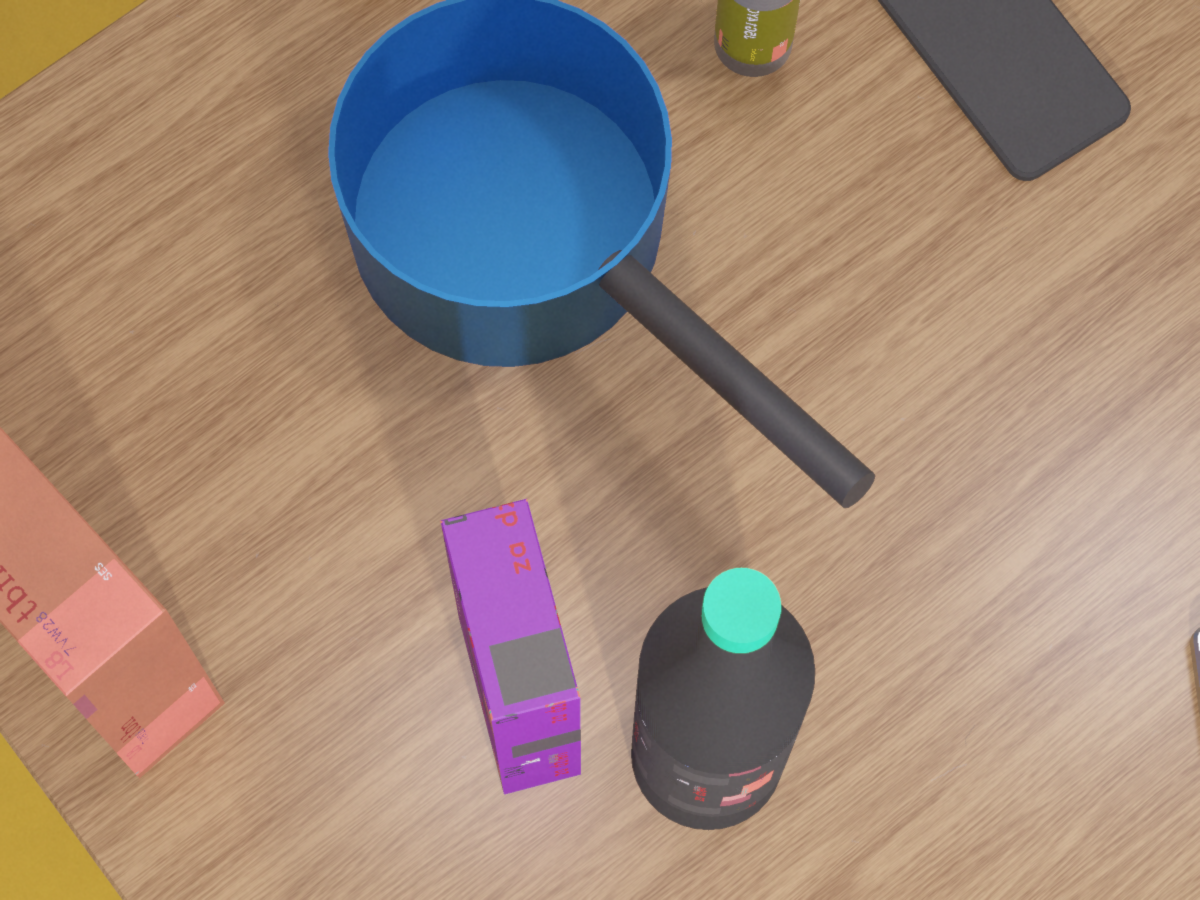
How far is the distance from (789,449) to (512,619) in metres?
0.174

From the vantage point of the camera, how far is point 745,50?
1379mm

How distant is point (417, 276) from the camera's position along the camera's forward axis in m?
1.367

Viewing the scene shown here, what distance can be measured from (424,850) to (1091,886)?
327 millimetres

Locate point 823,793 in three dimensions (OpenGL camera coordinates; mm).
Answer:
(110, -170, -1290)

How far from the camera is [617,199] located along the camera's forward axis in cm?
138.1

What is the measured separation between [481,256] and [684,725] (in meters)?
0.362

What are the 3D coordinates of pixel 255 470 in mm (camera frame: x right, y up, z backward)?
(-177, -11, -1339)

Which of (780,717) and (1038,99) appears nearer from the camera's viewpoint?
(780,717)

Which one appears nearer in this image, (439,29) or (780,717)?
(780,717)

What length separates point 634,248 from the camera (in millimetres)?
1278

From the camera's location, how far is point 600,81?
4.478 ft

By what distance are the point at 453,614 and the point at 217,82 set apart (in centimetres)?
32.2

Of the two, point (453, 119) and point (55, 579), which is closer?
point (55, 579)

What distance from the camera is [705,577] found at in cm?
132.3

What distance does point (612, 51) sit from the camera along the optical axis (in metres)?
1.323

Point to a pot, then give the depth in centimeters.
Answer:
(532, 203), 138.0 centimeters

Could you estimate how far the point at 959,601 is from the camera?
1320 millimetres
